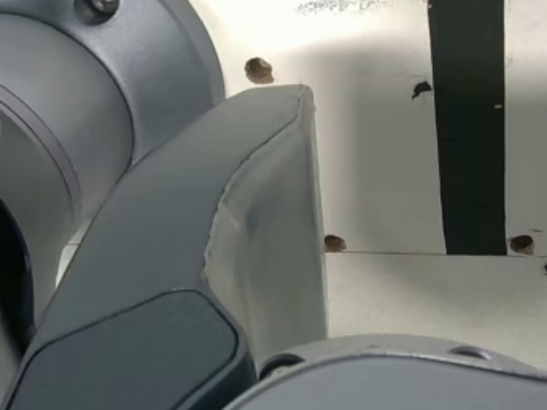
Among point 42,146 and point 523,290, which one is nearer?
point 42,146

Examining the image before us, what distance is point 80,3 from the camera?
0.556 feet

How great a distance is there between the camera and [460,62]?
0.171 m

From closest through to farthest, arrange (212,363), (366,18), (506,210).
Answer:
(212,363)
(366,18)
(506,210)

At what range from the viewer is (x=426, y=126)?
0.185 m

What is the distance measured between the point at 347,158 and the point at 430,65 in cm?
4.2

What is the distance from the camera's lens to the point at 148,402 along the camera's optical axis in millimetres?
65

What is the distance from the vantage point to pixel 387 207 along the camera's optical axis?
0.682ft

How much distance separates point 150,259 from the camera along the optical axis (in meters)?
0.080

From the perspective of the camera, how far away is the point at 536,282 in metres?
0.212

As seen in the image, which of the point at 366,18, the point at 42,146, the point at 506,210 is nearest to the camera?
the point at 42,146

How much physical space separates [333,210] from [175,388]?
153 mm

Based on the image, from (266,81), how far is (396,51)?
4.1 centimetres

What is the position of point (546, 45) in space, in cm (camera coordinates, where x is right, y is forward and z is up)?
(7.4, 16.1, 4.3)

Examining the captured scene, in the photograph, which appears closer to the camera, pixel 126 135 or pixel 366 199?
pixel 126 135

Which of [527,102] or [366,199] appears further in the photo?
[366,199]

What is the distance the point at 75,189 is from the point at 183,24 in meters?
0.056

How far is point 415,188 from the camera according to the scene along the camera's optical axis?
0.658 ft

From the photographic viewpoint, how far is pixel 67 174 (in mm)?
157

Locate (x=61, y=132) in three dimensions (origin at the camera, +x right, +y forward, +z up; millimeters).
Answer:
(-53, 156, 18)

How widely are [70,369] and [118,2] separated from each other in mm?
128

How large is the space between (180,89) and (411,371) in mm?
140

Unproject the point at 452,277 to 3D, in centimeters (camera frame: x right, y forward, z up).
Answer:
(6.3, 22.0, -2.5)
